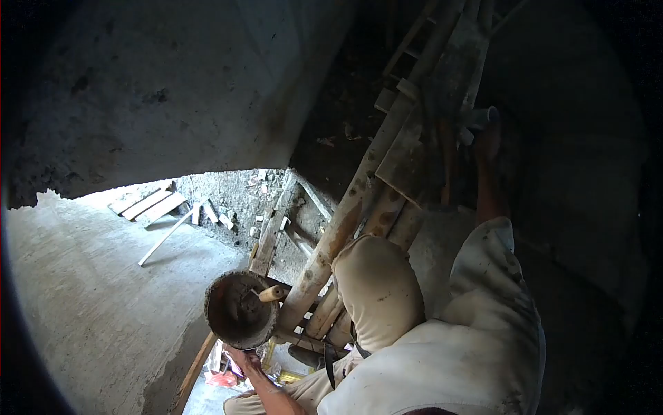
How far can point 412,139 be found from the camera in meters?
0.522

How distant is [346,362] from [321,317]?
0.242m

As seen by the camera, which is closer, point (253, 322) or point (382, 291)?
point (382, 291)

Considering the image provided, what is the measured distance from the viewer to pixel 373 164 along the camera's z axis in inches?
23.11

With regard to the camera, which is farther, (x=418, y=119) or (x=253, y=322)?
(x=253, y=322)

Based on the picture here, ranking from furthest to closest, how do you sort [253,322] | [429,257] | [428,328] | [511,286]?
[429,257]
[253,322]
[428,328]
[511,286]

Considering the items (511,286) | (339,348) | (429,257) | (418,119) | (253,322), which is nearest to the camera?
(511,286)

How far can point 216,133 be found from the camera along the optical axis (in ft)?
1.405

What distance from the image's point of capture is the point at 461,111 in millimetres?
519

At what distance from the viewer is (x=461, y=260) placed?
308mm

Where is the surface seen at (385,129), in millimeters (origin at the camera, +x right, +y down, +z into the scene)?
(160, -241, 578)

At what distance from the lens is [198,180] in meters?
2.054

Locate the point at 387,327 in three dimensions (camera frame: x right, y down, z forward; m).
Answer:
(0.093, 0.192, 0.308)

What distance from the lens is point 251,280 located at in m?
0.590

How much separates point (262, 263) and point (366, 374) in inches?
23.81

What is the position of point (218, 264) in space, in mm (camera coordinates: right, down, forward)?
(-966, 455, 1601)

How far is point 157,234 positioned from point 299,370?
7.205 feet

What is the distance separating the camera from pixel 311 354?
66.1 cm

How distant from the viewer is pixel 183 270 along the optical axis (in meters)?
1.302

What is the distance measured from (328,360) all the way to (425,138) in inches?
25.99

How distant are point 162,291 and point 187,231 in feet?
3.177

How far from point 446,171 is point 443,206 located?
0.100 m

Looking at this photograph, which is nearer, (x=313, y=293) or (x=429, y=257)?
(x=313, y=293)
